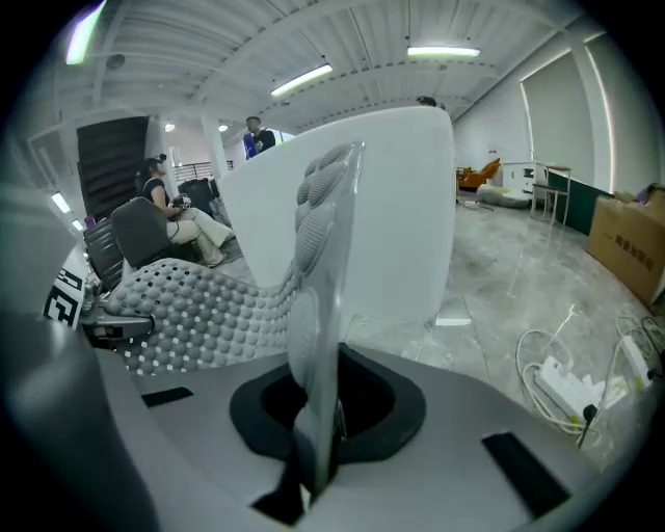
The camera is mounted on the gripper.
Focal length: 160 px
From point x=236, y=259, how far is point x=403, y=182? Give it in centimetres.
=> Around 165 cm, point to point.
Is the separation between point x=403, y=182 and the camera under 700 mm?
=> yes
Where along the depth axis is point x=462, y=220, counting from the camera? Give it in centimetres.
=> I'd say 124 cm.
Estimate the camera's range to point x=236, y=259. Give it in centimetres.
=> Approximately 147 cm.
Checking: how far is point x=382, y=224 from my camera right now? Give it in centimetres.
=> Depth: 36 cm.
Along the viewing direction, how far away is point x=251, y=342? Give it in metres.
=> About 0.28 m from the camera.
